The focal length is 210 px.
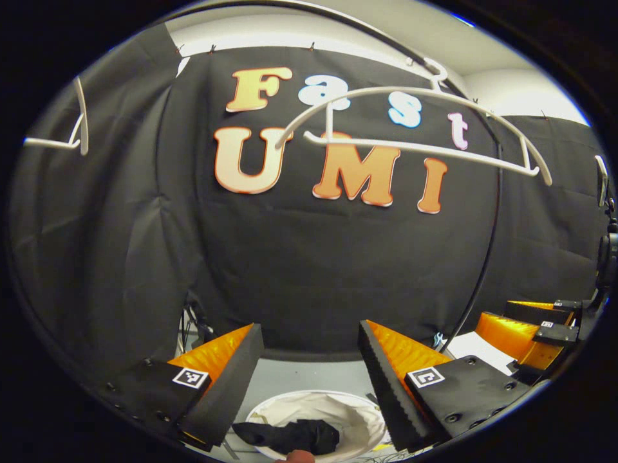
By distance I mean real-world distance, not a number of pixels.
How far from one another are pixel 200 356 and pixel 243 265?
809mm

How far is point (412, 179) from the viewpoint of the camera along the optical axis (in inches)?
30.47

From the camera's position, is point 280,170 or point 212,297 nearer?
point 280,170

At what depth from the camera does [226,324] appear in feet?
3.162

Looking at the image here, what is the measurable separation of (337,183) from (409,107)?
1.866 feet

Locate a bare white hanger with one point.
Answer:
(414,138)

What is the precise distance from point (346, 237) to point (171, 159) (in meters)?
0.840

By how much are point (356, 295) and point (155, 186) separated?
106.8 centimetres

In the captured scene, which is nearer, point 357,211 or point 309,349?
point 357,211

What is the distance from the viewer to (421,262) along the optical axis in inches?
33.91

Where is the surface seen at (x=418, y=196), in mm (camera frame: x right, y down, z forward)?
(475, -174, 791)

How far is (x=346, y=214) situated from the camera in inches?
31.80

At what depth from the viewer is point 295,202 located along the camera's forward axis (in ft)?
2.598

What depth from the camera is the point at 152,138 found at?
59.1cm

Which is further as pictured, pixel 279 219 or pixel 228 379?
pixel 279 219

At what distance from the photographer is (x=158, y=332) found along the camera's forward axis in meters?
0.655

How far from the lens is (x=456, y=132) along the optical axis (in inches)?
28.81

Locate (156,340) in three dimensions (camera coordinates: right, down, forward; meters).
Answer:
(-0.711, 0.573, 0.627)
